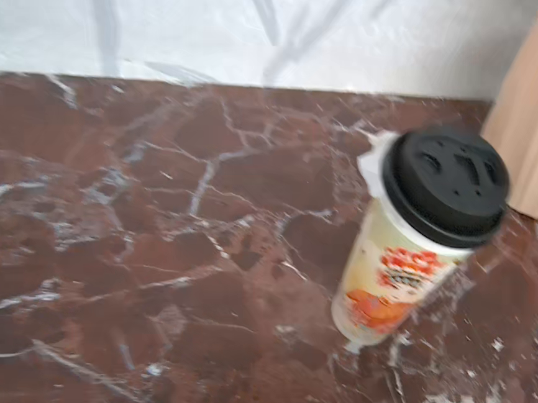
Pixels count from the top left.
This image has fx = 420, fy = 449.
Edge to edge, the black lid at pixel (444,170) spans 7.8 centimeters.
